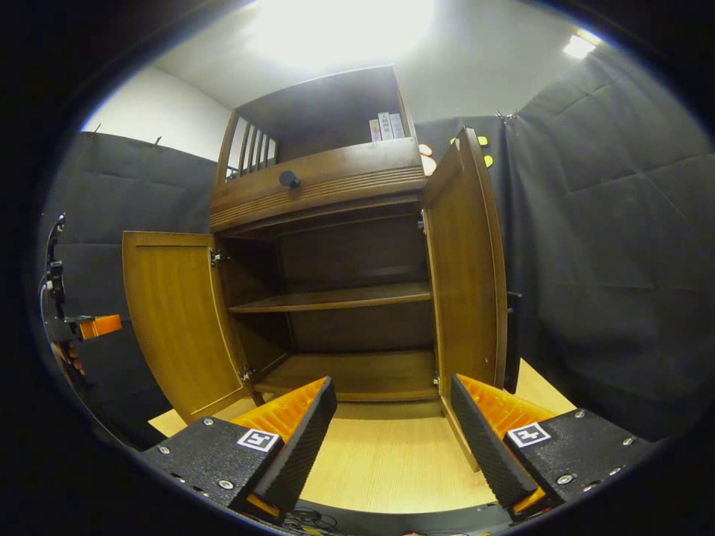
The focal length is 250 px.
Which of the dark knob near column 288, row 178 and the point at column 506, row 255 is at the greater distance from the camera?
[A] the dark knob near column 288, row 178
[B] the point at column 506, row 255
[B] the point at column 506, row 255
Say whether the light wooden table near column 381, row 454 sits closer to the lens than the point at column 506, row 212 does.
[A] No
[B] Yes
[B] Yes
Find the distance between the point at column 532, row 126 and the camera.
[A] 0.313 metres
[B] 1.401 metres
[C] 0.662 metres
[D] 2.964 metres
[C] 0.662 metres
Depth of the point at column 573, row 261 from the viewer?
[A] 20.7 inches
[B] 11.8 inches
[A] 20.7 inches
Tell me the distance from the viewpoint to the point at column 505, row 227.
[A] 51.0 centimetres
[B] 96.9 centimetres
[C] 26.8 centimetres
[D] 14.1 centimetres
[B] 96.9 centimetres
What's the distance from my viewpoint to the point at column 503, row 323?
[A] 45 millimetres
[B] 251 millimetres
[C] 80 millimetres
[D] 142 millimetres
[D] 142 millimetres
